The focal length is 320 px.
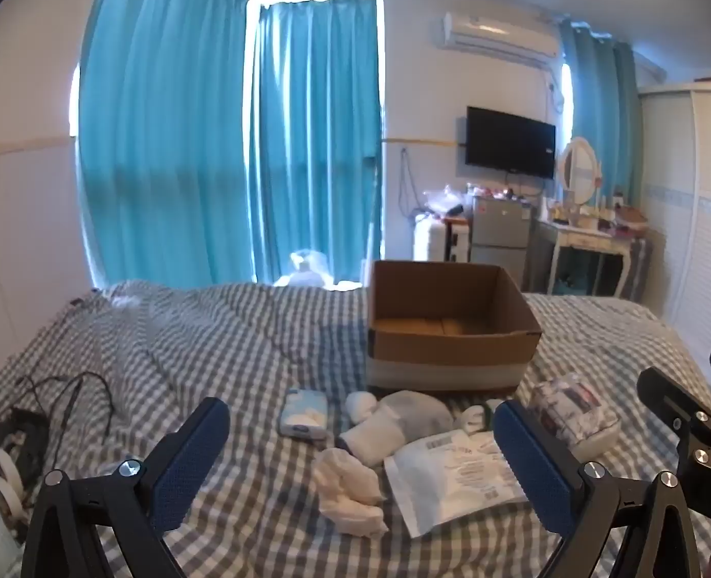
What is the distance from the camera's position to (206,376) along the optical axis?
37.9 centimetres

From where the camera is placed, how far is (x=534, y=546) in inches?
7.33

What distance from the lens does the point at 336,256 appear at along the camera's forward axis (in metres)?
2.363

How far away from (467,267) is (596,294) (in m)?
2.448

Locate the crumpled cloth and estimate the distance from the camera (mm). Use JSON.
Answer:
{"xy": [350, 490], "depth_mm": 232}

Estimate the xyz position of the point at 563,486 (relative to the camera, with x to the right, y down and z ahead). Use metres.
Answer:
(0.052, 0.048, 0.054)

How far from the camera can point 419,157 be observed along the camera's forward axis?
6.663 feet

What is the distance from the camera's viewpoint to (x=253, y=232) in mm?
2207

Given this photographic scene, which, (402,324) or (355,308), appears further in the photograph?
(355,308)

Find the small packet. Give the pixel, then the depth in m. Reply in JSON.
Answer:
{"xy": [304, 416], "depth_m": 0.338}

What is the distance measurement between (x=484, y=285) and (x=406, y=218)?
1758 mm

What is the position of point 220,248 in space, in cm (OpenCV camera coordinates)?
(-78.1, -24.2, 171.3)

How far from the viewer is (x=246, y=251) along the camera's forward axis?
2081 mm

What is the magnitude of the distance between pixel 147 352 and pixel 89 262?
1.855ft

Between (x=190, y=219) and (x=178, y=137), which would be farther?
(x=190, y=219)

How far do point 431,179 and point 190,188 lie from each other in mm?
1541

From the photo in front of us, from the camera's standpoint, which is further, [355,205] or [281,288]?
[355,205]

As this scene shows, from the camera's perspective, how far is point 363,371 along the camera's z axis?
1.446 feet

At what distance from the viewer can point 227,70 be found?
4.842ft
